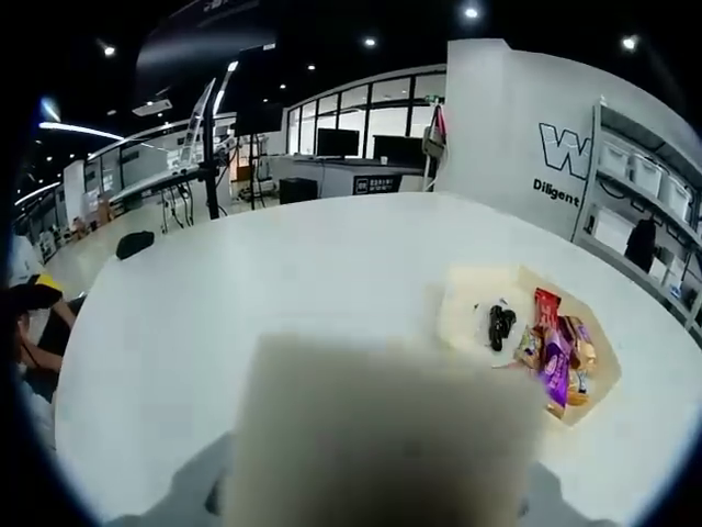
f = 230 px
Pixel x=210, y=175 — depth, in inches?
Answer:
The depth is 21.8 in.
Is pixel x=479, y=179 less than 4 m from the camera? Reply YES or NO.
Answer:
YES
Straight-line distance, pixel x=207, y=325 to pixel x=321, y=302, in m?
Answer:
Approximately 0.112 m.
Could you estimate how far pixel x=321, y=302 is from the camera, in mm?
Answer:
It's roughly 216 mm from the lens.
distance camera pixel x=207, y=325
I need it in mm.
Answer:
It's 170 mm away.
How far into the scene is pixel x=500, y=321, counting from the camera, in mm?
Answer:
171 mm, roughly.
